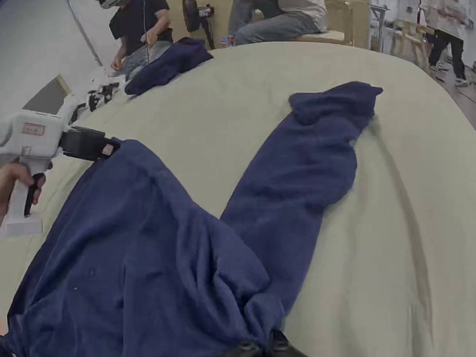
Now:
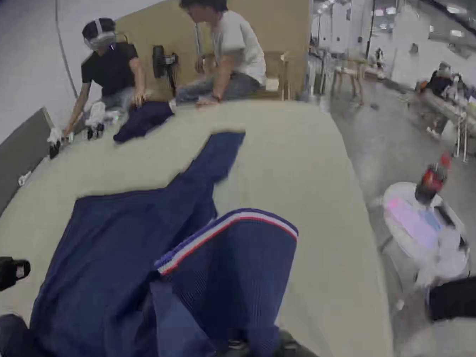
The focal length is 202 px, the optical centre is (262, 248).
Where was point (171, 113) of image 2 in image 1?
[207, 55]
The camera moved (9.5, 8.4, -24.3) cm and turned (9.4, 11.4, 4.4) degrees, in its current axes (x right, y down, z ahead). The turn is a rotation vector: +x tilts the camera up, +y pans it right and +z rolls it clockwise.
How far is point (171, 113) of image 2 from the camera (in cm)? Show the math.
Same point in image 1: (207, 55)
Lens distortion: too large to triangulate
Estimated depth ≈ 71.1 cm
